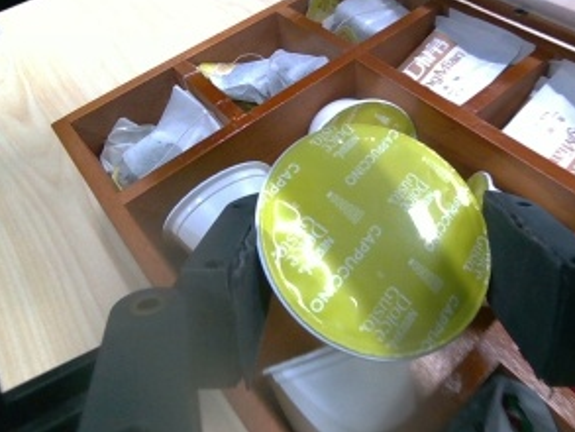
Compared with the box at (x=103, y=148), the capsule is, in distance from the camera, closer.
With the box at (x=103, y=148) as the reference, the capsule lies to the right in the picture.
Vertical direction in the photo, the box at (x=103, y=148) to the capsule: down.
